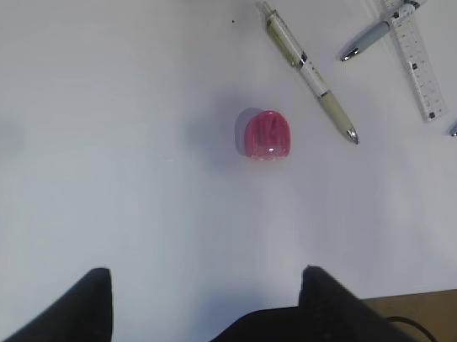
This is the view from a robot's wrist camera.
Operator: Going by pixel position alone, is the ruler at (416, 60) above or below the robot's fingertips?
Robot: In the image, the ruler at (416, 60) is above the robot's fingertips.
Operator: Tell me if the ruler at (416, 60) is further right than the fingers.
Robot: Yes
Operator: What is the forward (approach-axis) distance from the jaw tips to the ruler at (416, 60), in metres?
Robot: 0.308m from the fingertips.
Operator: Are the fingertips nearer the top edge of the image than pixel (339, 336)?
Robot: Yes.
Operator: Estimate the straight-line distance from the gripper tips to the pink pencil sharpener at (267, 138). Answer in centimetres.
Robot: My estimate: 24.4cm.
